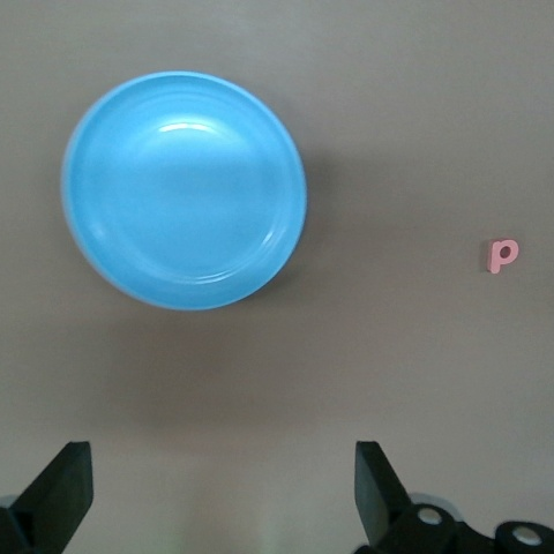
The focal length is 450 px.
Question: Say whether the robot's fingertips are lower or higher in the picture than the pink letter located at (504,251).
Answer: Lower.

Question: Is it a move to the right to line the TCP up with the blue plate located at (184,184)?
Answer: No.

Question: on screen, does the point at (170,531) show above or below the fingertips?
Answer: Below.

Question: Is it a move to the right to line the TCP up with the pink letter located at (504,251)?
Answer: Yes.

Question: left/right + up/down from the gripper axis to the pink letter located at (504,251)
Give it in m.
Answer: Right: 0.245 metres and up: 0.069 metres.

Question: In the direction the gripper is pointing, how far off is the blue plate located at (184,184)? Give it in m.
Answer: 0.229 metres.

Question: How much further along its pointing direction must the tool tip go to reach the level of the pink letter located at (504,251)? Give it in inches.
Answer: 10.2 inches.

